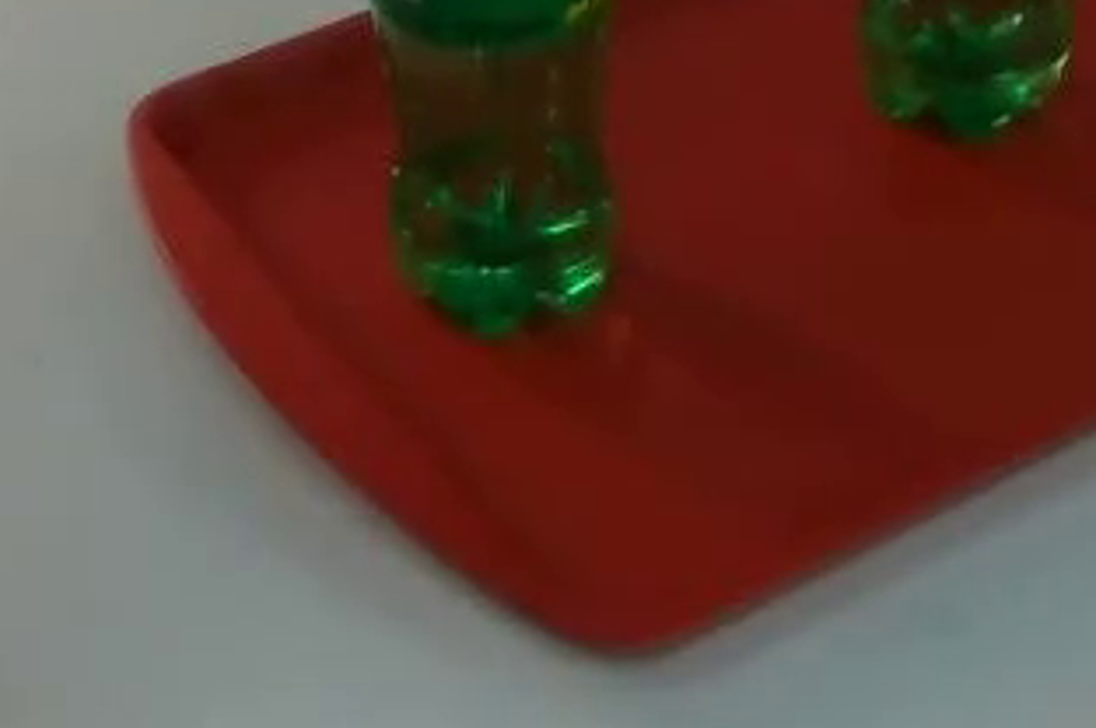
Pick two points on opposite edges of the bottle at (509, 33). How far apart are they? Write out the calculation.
True span ≈ 5.5 cm
Edges: (379, 33), (607, 33)
Span in the image = 607 - 379 = 228 px
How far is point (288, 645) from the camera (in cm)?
50.7
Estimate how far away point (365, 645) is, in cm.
50.6
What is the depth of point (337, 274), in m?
0.595
